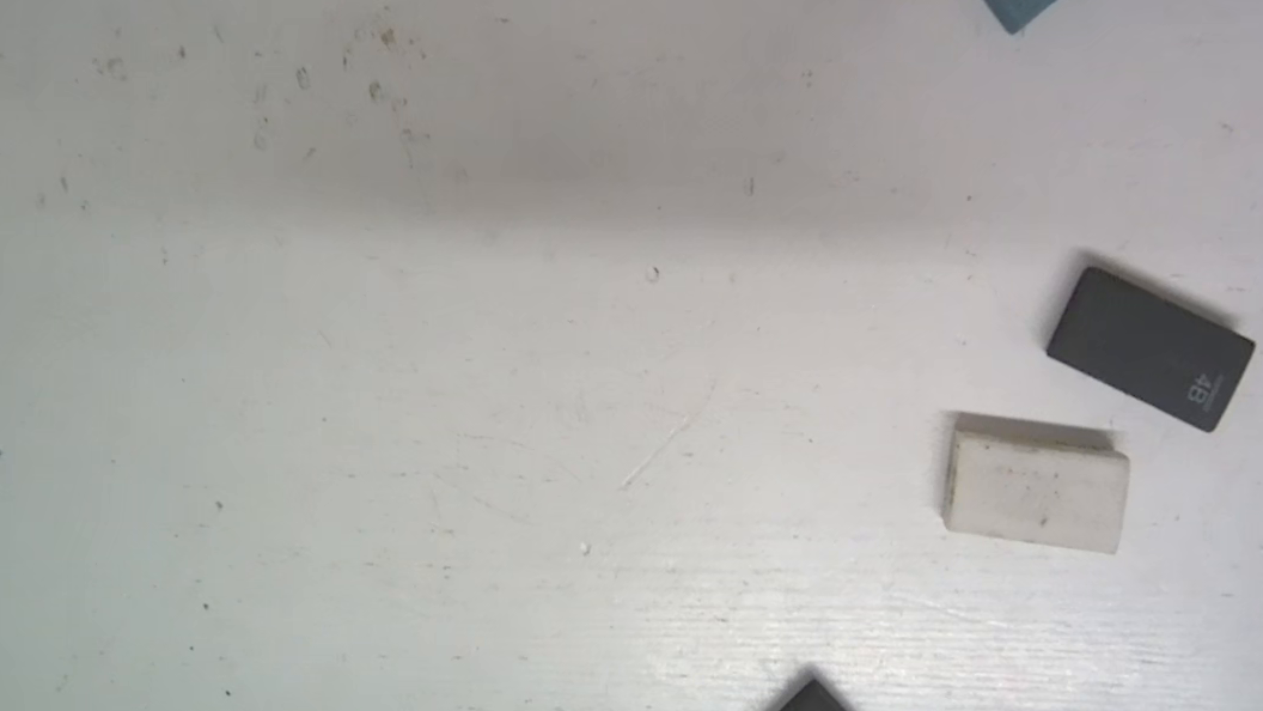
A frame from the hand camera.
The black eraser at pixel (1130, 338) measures 0.025 m across.
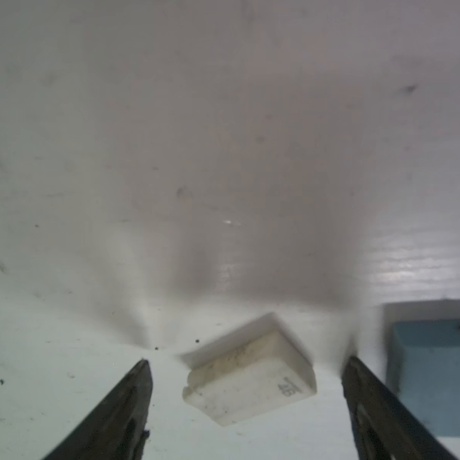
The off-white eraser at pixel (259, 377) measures 0.027 m across.
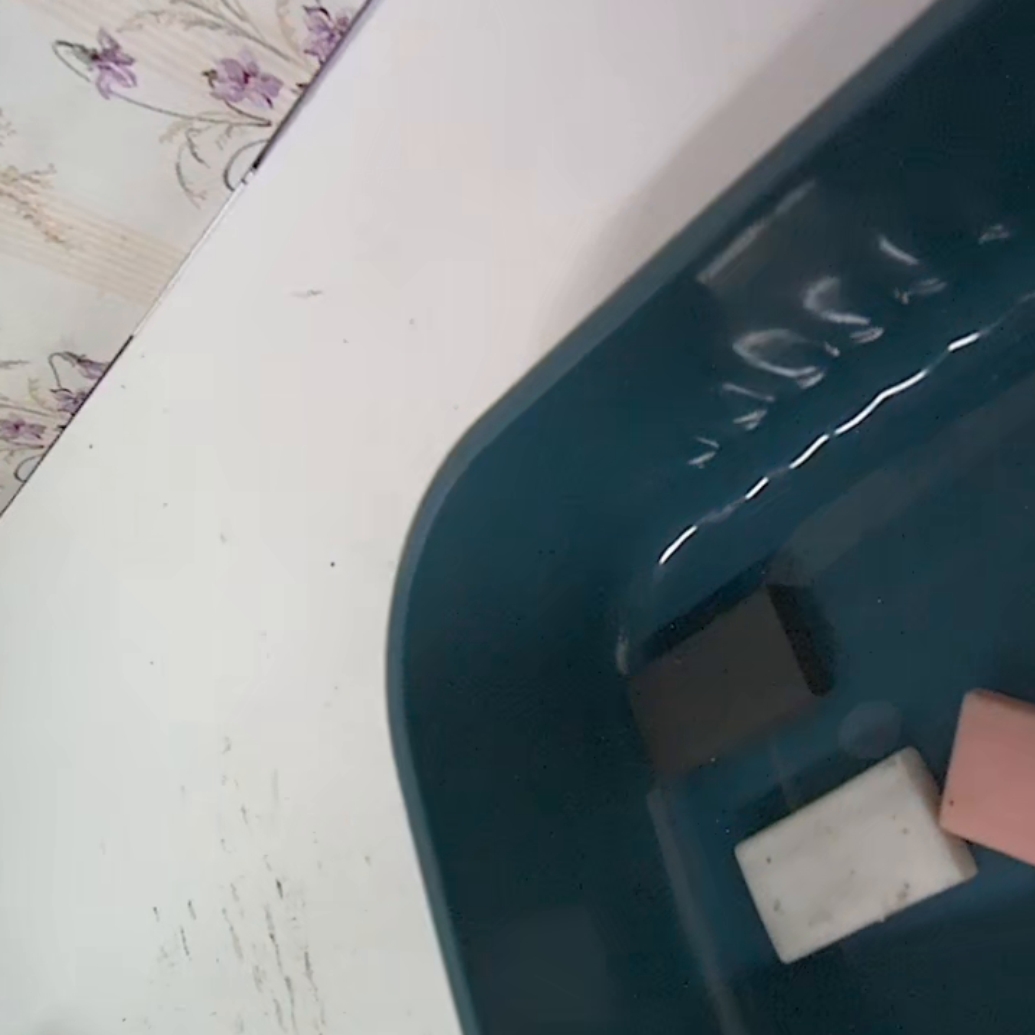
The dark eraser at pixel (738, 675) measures 0.025 m across.
